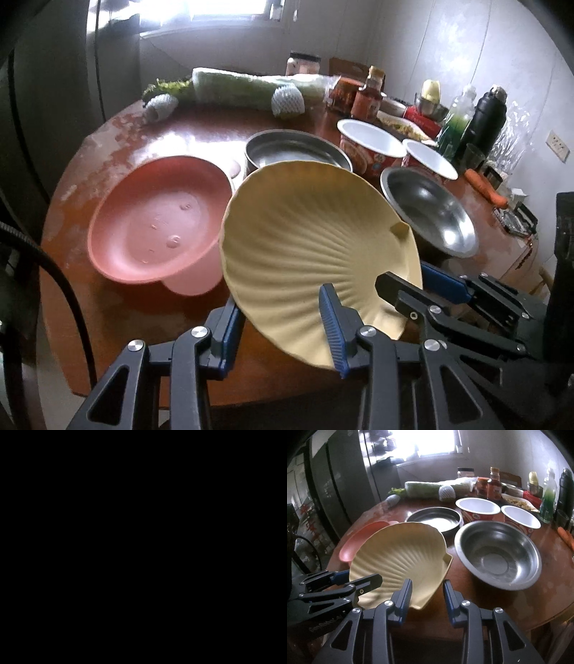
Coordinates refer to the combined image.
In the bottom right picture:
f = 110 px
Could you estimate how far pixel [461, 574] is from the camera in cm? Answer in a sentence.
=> It's roughly 16.6 centimetres from the lens.
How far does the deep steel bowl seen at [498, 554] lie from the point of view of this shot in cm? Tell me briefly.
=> Roughly 17.7 centimetres.
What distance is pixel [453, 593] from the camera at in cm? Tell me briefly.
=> Close to 9.5 centimetres.
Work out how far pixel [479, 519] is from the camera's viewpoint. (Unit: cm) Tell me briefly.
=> Somewhere near 20.8 centimetres.
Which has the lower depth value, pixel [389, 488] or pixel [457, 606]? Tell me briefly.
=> Pixel [457, 606], I think.
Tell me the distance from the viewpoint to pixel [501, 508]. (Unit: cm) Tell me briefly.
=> Close to 20.4 centimetres.
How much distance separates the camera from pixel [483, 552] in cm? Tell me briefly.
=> About 18.4 centimetres from the camera.
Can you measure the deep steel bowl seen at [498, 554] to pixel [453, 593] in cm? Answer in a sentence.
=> That's roughly 14.0 centimetres.
